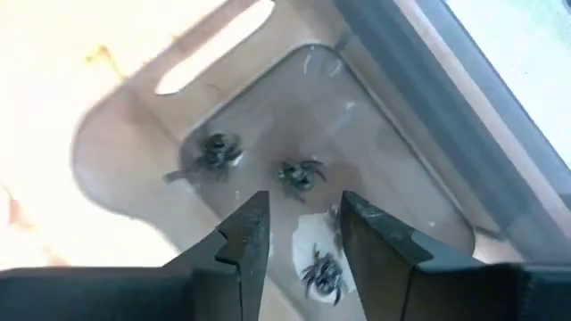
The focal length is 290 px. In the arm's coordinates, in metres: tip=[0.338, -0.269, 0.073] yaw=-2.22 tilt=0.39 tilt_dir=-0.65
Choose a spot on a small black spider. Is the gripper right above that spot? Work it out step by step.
Small black spider: pixel (220, 150)
Going straight down, the gripper lands at: (301, 192)
Error right in the picture: about -0.049 m
Error up in the picture: about 0.026 m
Picture right, in the arm's axes = (cos(yaw), sin(yaw)) = (cos(-2.22), sin(-2.22)) = (-0.605, -0.797)
Picture up, in the arm's axes = (-sin(yaw), cos(yaw)) = (0.797, -0.605)
Move = error right * picture right + error up * picture up = -0.049 * (-0.605, -0.797) + 0.026 * (0.797, -0.605) = (0.050, 0.023) m
Goal = tip + move = (0.338, -0.269) + (0.050, 0.023) = (0.388, -0.246) m
Length of the move = sqrt(0.050^2 + 0.023^2) = 0.055 m
Lined up (within 0.02 m)? 0.055 >= 0.02, so no
